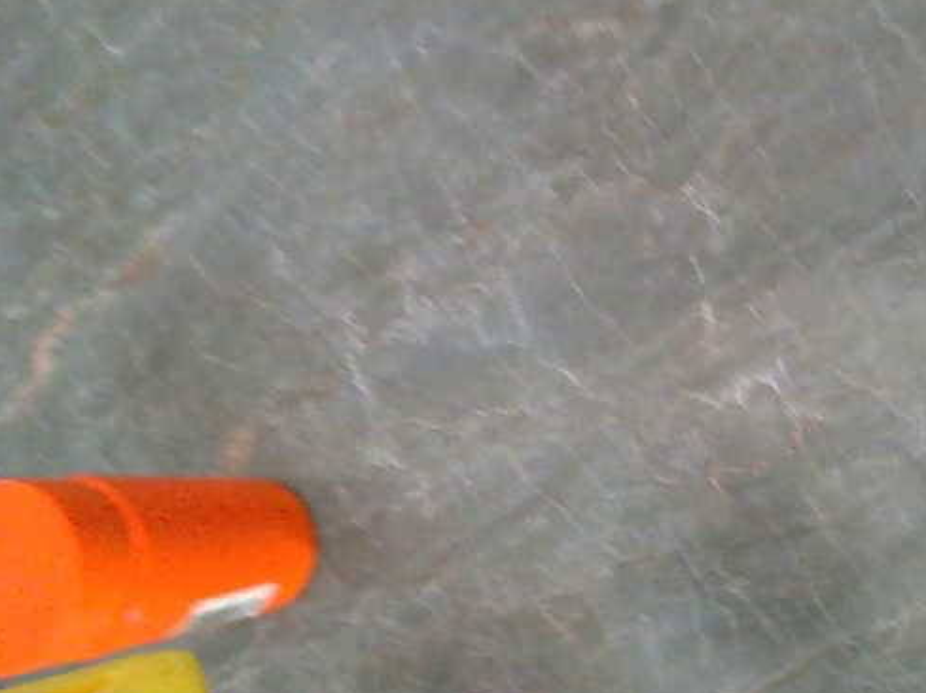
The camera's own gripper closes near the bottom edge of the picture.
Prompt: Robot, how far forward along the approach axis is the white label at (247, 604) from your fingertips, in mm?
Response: 131 mm or so.

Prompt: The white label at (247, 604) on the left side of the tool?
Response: Yes

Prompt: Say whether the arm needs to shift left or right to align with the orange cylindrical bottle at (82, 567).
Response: Easy: left.

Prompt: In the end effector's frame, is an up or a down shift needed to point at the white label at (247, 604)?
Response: In the gripper's frame, pointing straight at the white label at (247, 604) requires the gripper to move down.

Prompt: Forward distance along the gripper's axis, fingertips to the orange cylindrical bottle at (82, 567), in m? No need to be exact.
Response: Estimated 0.08 m.

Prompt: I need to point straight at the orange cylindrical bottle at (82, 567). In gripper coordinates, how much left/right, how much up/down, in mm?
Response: Move the gripper 126 mm left and 45 mm down.

